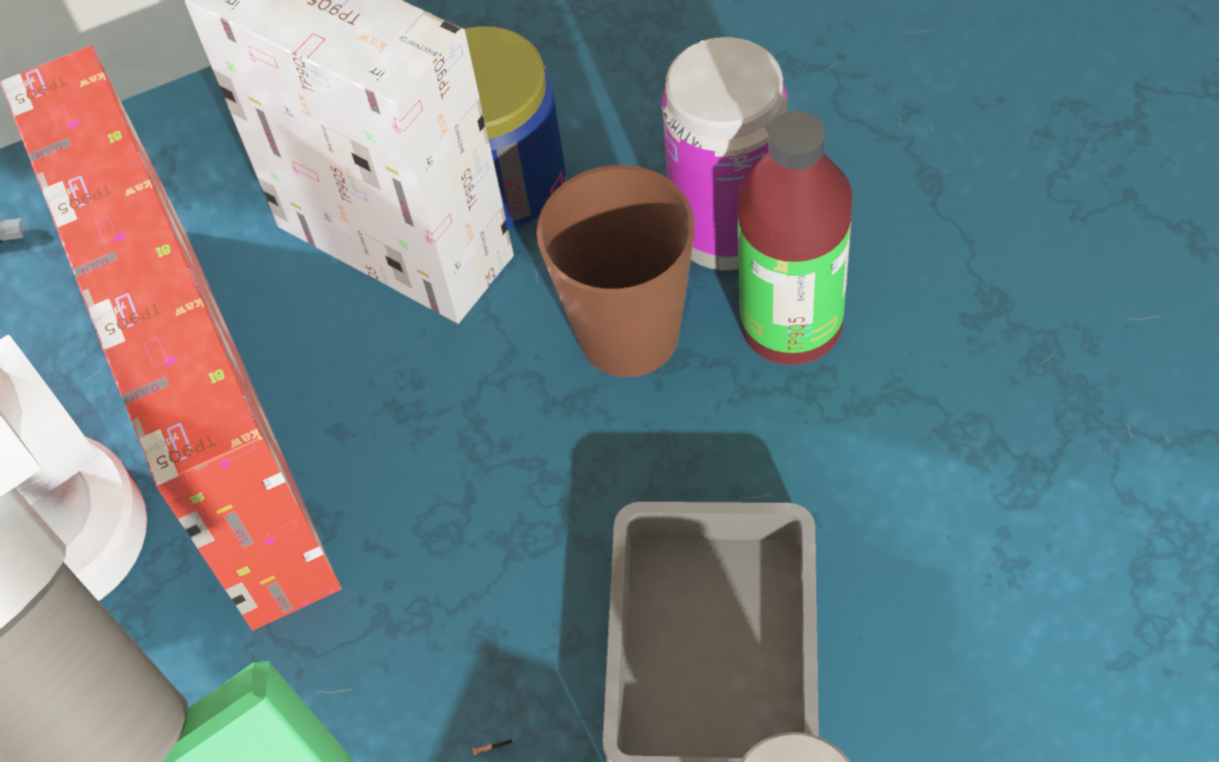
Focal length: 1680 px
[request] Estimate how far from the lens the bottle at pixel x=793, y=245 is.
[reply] 934 millimeters
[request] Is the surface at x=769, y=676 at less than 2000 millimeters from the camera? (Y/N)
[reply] Y
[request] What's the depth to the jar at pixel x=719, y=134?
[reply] 965 millimeters
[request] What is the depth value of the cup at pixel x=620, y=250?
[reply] 1044 millimeters
